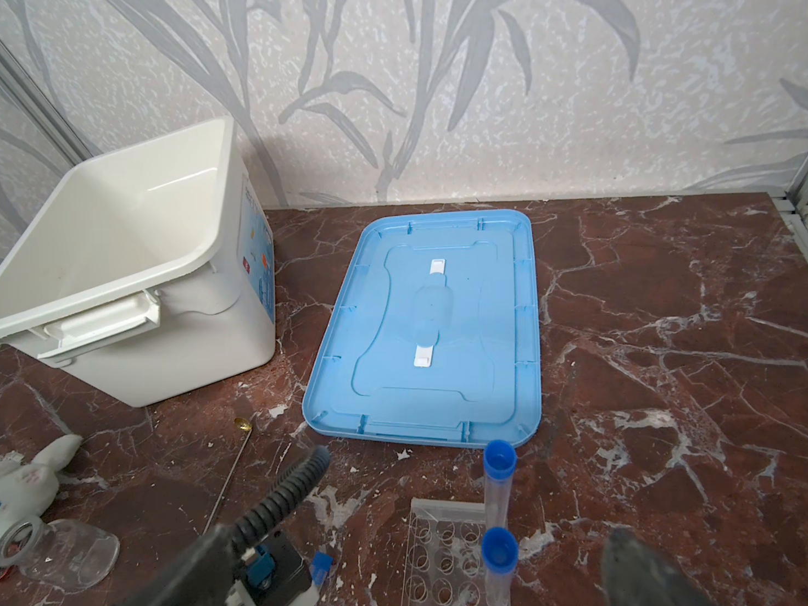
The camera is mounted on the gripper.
Prompt: Is the white rectangular plastic tub seen at x=131, y=292 located at a straight-line distance of at most 0.2 meters from the gripper's fingertips?
Response: No

Prompt: For the white rectangular plastic tub seen at x=131, y=292 to end up at the tube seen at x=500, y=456, does it shift right or left?
Response: Right

Prompt: On screen, must the tube move down or up to reach the white rectangular plastic tub seen at x=131, y=292?
Response: Up

Prompt: Relative to the camera, is the tube closer or farther than the white rectangular plastic tub seen at x=131, y=292?
Response: Closer

